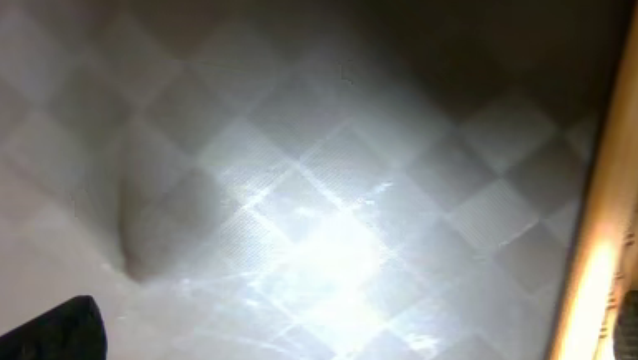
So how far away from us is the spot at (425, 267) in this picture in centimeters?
I'd estimate 10.3 cm.
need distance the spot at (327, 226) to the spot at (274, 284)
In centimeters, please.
They're about 1.8 cm apart.
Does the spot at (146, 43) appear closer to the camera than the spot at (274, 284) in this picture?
Yes
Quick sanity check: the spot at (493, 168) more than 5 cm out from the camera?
Yes
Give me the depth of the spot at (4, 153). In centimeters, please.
Its depth is about 9.9 cm.
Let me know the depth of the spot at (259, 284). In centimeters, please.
About 10.9 cm from the camera.
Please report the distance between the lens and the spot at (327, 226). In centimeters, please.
That's 10.0 cm.
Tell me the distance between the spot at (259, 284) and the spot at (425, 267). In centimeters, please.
My estimate is 3.3 cm.
